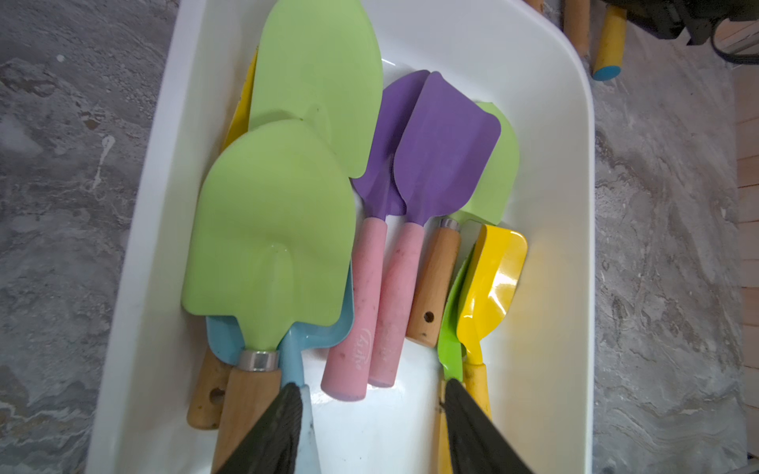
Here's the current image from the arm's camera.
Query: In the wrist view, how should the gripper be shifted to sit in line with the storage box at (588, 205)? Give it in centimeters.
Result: Right by 14.7 centimetres and up by 2.7 centimetres
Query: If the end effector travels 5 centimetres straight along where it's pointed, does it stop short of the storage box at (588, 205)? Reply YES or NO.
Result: YES
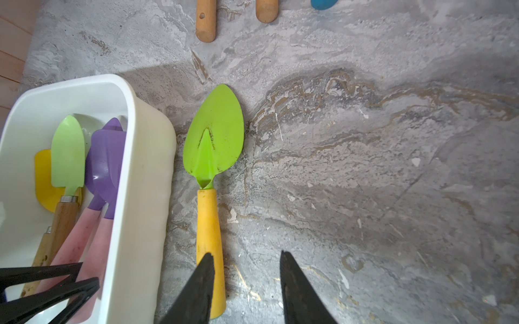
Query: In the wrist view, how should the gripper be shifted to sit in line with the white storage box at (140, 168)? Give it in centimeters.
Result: Left by 9.2 centimetres and up by 1.4 centimetres
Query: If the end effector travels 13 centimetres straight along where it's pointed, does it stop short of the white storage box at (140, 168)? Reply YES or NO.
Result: NO
